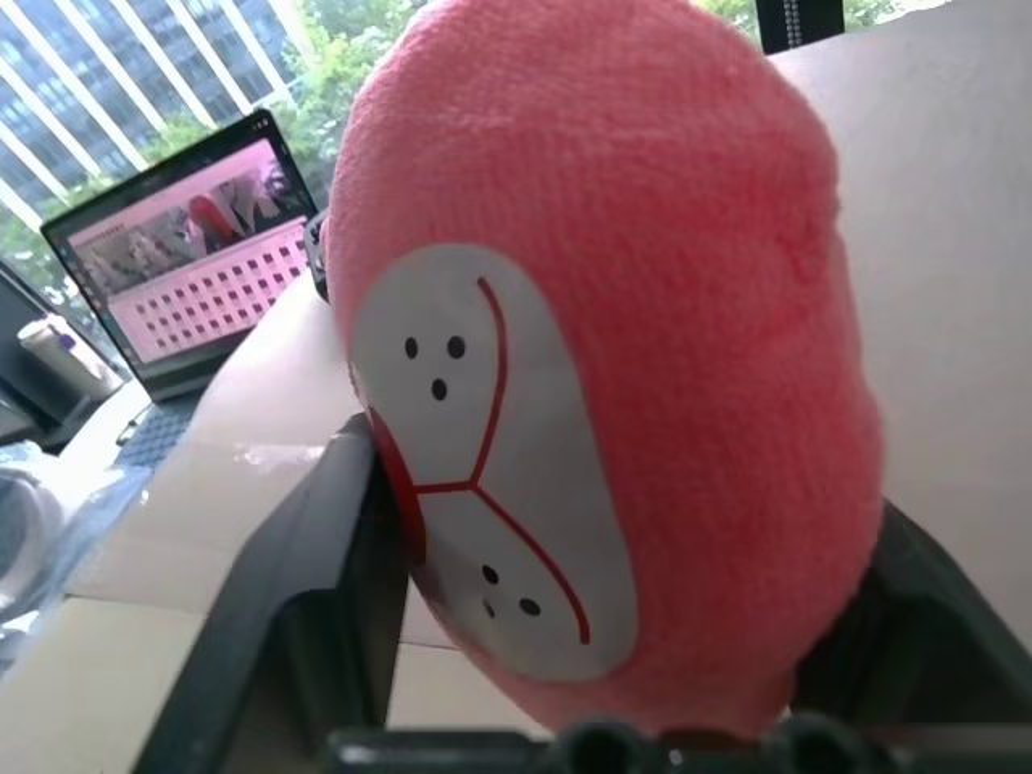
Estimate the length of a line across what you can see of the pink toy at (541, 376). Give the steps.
Actual size: about 5.3 cm
Endpoints: (364, 406), (857, 324)
Size in pixels = sqrt((857 - 364)^2 + (406 - 324)^2) = 500 px
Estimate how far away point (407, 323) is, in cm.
6.7
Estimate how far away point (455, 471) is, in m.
0.068
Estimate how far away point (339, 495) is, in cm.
7.3
